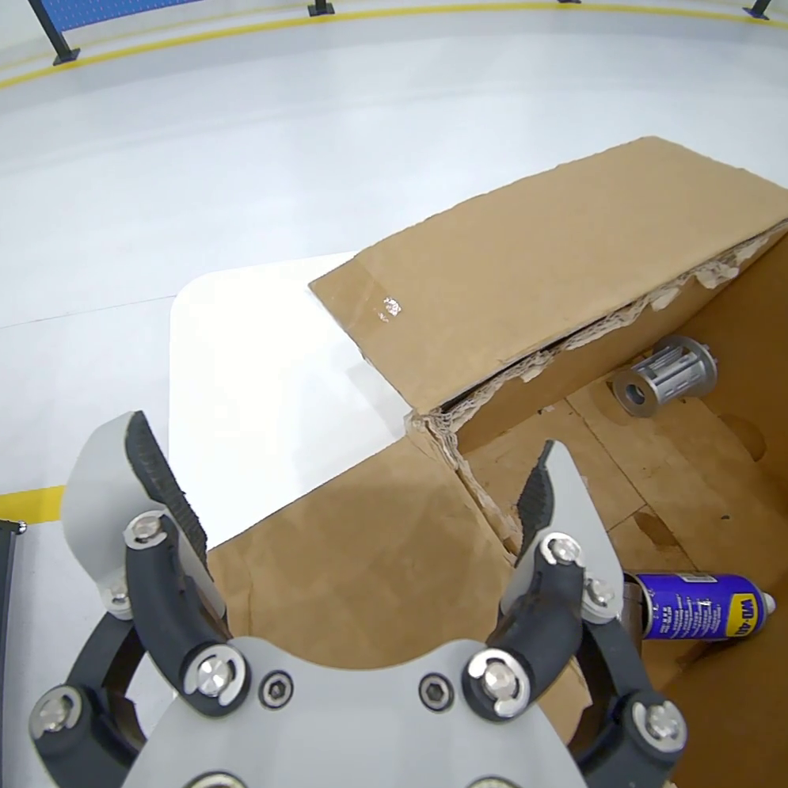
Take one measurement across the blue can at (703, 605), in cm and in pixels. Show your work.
True size ≈ 4.2 cm
Opposite edges: (703, 641), (704, 576)
Apparent size = √((704 - 703)² + (641 - 576)²) = 65 px
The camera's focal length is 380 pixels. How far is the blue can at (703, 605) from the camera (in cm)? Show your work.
Depth = focal length × true size / apparent size = 380 × 4.2 / 65 = 24.6 cm
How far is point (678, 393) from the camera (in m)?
0.294
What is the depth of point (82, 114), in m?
1.636
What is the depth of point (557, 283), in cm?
18.8
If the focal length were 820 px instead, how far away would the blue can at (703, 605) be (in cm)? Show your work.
Depth = focal length × true size / apparent size = 820 × 4.2 / 65 = 53.0 cm
